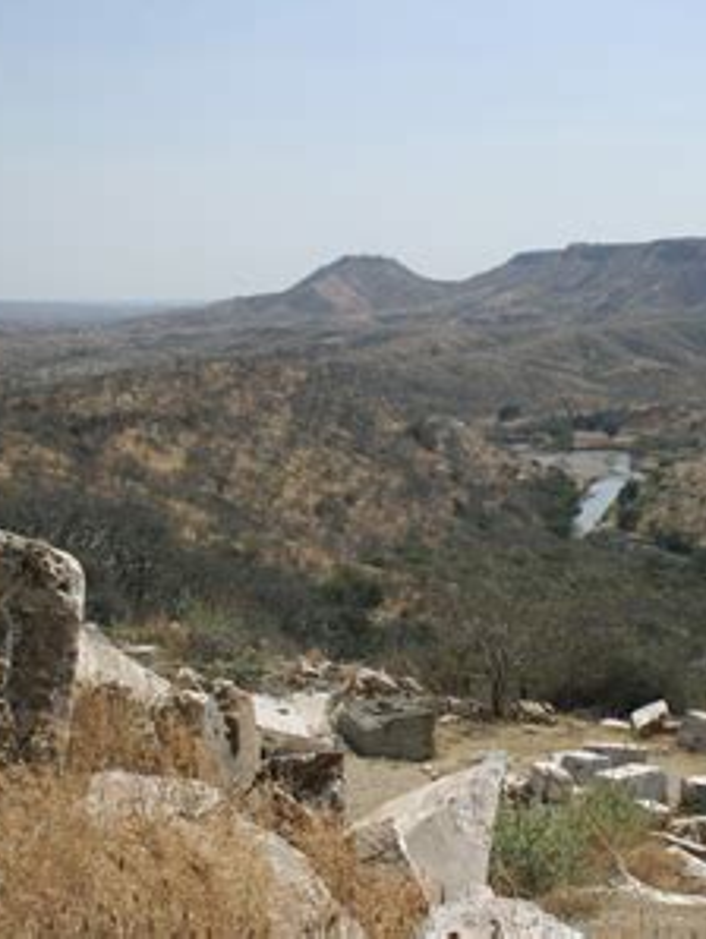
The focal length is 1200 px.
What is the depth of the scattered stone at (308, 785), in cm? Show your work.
Endpoints: (261, 776), (344, 776)
Actual span ≈ 38.1 cm
Span in the image = 344 - 261 = 83 px
Distance = focal length × actual span / span in the image = 1200 × 38.1 / 83 = 550.8 cm
